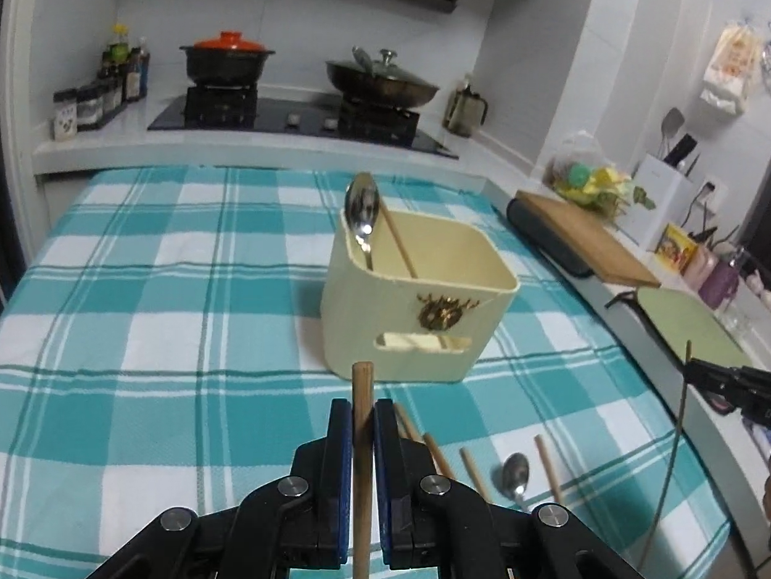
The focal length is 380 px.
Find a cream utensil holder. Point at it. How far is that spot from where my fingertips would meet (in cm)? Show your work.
Where the fingertips would meet: pixel (357, 412), depth ≈ 13.1 cm
Cream utensil holder: pixel (428, 326), depth ≈ 32.2 cm
Forward = object depth − fingertip depth = 32.2 − 13.1 = 19.1 cm
Right of the fingertips ≈ 6.0 cm
Down from the fingertips ≈ -2.3 cm
Straight-line distance = √(forward² + right² + down²) = √(19.1² + 6.0² + (-2.3)²) = 20.2 cm
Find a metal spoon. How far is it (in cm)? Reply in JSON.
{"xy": [517, 466], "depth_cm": 29.2}
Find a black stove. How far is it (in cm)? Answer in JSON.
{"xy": [202, 109], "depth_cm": 76.1}
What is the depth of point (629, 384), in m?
0.45
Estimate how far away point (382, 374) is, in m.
0.36
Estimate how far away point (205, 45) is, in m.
0.69
